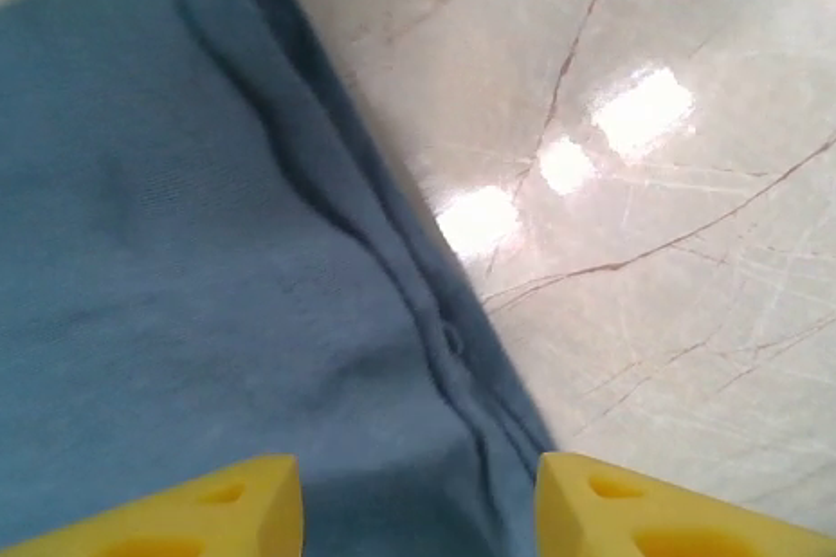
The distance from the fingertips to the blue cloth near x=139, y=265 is 69mm.
